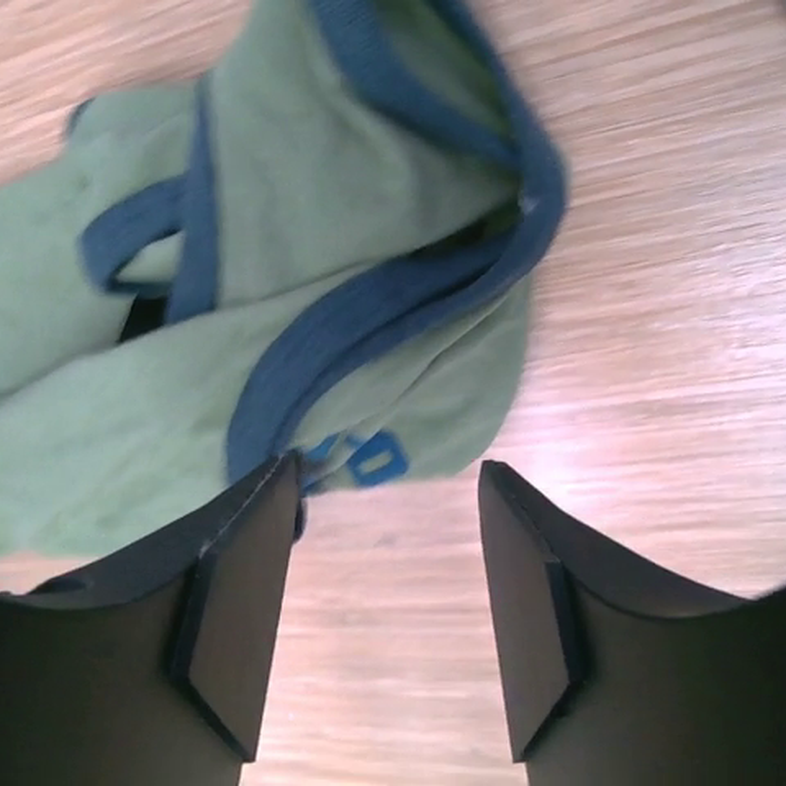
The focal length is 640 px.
How distant is the cloth near <336, 205> from the gripper fingertips, in m? Roughly is fine.
Answer:
roughly 0.08 m
